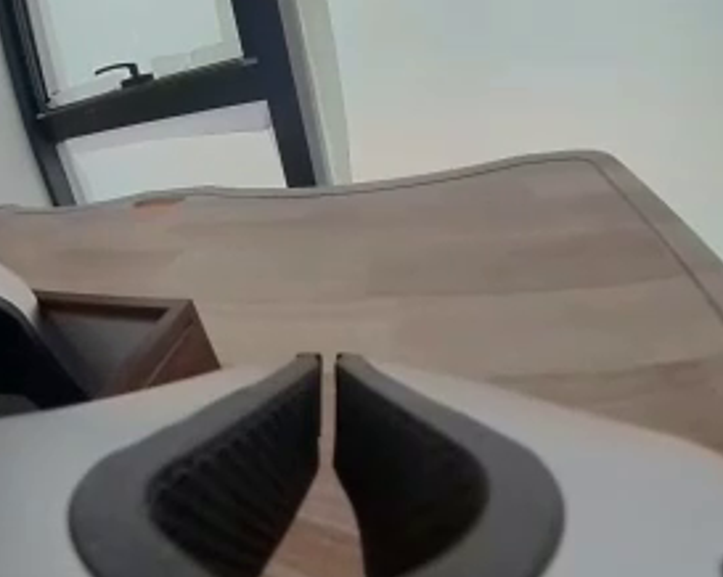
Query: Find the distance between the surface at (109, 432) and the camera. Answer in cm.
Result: I'd say 7.2 cm.
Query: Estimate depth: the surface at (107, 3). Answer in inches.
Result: The depth is 30.6 in.
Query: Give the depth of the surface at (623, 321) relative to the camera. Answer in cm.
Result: 24.8 cm, roughly.
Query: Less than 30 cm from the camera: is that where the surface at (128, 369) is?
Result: yes
